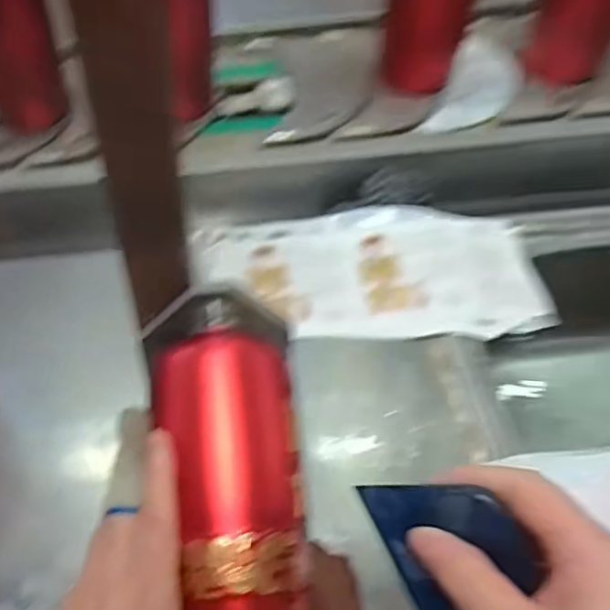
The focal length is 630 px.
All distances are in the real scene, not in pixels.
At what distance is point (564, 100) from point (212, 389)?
0.516 m

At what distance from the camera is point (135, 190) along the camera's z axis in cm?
31.6

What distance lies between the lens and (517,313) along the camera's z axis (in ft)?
1.807

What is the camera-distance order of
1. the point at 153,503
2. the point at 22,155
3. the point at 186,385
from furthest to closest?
the point at 22,155 > the point at 186,385 > the point at 153,503

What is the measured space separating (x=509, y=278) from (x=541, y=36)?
0.263m

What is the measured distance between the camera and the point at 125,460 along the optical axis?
30.1cm

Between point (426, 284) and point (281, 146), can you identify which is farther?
point (281, 146)

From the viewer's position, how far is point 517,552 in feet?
0.867

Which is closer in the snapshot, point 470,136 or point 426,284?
point 426,284

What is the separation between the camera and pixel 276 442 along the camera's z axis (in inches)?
13.11

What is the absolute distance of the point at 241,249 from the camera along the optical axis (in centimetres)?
57.8

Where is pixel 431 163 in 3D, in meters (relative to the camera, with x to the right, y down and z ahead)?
(0.110, -0.124, 0.622)

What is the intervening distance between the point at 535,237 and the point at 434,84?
0.204 m

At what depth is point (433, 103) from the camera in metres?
0.686

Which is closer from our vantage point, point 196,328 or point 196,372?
point 196,372

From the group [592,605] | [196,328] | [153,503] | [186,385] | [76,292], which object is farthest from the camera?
[76,292]

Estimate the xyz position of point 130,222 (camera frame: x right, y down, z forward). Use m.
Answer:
(-0.092, -0.043, 0.329)

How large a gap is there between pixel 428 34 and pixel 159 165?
43.7cm

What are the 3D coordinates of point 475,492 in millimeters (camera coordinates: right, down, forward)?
(73, 82, 279)

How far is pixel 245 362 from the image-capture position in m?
0.342

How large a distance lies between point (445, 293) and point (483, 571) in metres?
0.316

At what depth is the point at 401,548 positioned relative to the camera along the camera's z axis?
290 mm

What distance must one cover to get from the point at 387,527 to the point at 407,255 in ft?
1.056
